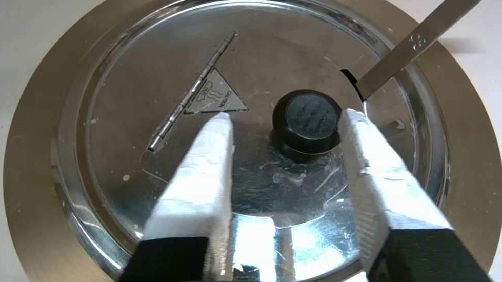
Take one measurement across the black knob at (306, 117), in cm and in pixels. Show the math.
Physical size ≈ 4.4 cm
Opposite edges: (306, 89), (306, 161)
Size in pixels = 161 - 89 = 72 px
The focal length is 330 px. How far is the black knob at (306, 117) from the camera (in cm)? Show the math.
Depth = focal length · physical size / size in pixels = 330 · 4.4 / 72 = 20.2 cm
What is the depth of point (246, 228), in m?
0.19
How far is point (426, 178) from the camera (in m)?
0.20
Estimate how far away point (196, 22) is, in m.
0.26
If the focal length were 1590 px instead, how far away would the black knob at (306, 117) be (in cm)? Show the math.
Depth = focal length · physical size / size in pixels = 1590 · 4.4 / 72 = 97.2 cm
